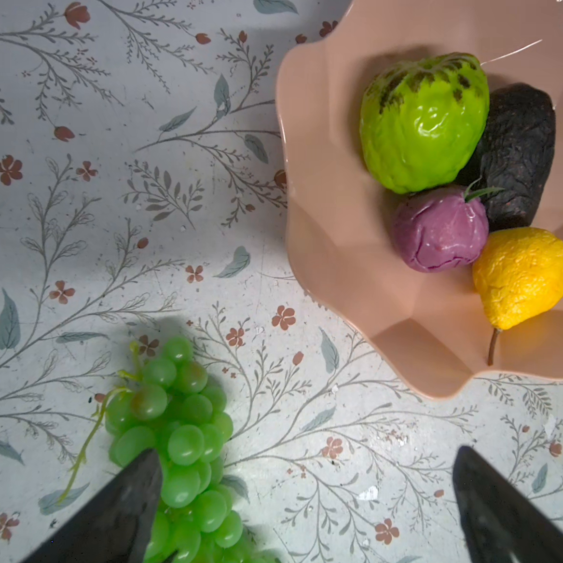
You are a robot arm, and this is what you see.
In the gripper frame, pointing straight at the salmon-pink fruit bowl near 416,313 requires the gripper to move down.
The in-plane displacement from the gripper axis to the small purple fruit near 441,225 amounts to 0.082 m right and 0.028 m up.
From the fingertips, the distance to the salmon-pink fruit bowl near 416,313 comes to 0.151 m.
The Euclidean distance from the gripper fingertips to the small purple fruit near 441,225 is 0.151 m.
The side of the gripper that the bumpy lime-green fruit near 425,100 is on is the right.
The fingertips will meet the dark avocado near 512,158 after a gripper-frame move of 0.128 m right, 0.060 m up and 0.148 m forward.
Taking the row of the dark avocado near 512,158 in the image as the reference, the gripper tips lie below it.
